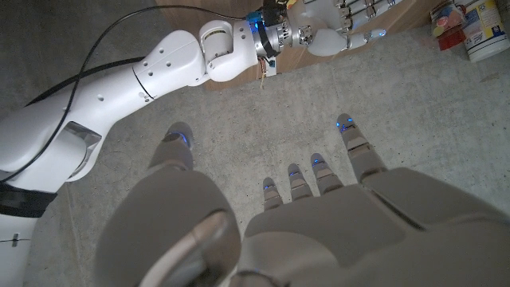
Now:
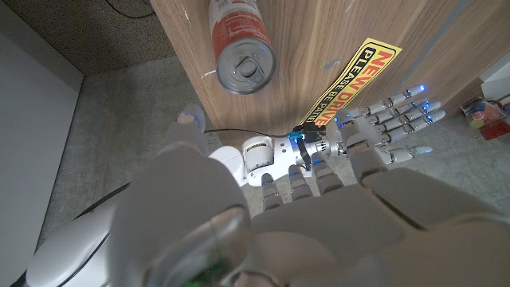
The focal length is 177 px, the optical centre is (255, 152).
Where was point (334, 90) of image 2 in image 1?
out of view
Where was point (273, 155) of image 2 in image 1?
[233, 42]
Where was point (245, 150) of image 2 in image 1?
[203, 38]
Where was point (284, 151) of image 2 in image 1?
[243, 37]
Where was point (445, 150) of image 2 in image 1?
[404, 61]
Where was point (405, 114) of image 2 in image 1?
out of view
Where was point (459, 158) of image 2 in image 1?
[413, 69]
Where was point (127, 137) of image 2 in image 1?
[62, 41]
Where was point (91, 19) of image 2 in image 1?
out of view
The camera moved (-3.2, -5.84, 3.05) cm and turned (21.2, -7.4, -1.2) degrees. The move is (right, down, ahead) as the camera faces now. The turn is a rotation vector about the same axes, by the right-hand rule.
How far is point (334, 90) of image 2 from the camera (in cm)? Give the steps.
In image 1: out of view, so can't triangulate
Estimated depth ~ 40.5 cm
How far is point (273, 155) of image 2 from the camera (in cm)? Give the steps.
In image 1: (233, 42)
Lens distortion: small, but non-square pixels can throw off triangulation
Estimated depth ~ 35.1 cm
